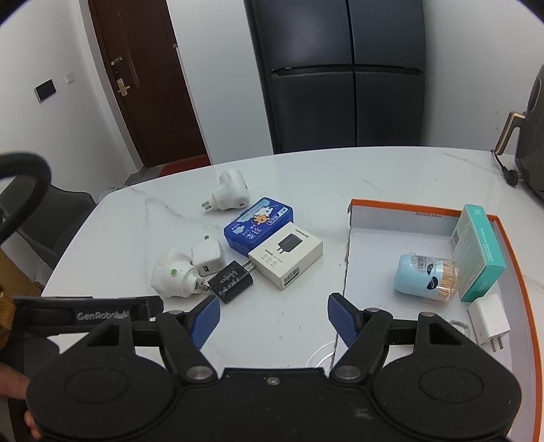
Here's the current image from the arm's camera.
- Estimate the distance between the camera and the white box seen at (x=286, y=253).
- 30.7 cm
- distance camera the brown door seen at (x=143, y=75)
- 164.9 cm
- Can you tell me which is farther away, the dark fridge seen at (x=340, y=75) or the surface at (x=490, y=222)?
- The dark fridge seen at (x=340, y=75)
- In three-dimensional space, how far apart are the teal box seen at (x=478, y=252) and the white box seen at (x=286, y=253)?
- 22.8 cm
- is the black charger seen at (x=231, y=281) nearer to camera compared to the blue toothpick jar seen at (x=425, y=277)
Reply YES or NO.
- NO
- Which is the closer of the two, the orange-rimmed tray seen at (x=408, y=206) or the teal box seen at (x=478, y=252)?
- The teal box
